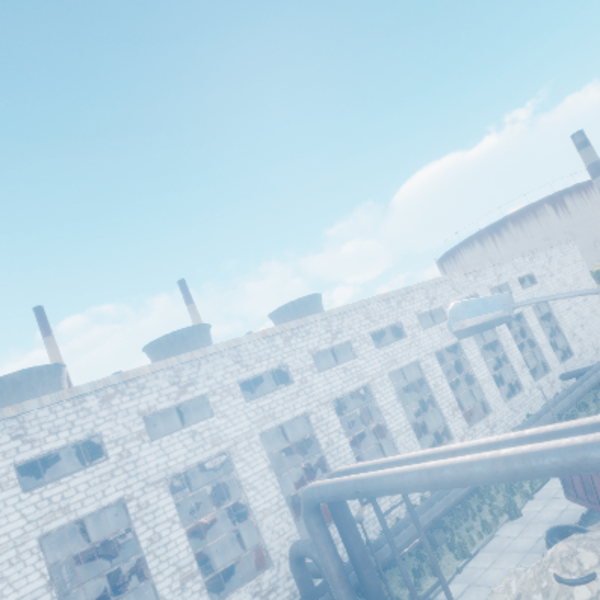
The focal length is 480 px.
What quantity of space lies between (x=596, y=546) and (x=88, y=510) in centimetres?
1602

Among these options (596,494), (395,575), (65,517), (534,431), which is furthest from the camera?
(395,575)

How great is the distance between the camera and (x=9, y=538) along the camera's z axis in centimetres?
1551

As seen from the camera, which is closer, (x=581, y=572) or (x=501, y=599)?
(x=581, y=572)

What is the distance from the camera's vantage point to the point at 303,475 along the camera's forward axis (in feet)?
122

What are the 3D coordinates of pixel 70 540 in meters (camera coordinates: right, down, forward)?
(-15.02, 15.91, 31.52)

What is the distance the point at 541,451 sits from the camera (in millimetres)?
7787

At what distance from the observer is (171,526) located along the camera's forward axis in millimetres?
18101

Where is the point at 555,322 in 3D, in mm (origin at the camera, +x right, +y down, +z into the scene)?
(21401, 2078, 39675)

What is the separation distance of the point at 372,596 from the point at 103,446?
10.9 meters

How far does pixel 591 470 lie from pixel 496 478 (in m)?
1.70

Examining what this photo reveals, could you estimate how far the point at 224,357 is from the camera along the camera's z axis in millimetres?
22088

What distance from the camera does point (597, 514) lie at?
15936mm

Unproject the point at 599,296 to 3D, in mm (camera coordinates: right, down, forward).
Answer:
(28920, -82, 45748)

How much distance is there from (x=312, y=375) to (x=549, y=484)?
11698 millimetres

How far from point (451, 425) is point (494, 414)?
14.7ft

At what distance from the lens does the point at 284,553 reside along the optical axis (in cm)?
1994

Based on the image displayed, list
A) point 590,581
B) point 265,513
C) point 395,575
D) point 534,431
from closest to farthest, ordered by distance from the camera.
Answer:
point 534,431 < point 590,581 < point 395,575 < point 265,513

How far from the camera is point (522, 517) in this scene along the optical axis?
18.2m

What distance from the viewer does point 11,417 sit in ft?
55.3

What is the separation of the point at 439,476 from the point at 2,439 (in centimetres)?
1469

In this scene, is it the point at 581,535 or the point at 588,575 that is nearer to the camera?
the point at 588,575

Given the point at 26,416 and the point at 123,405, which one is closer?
the point at 26,416
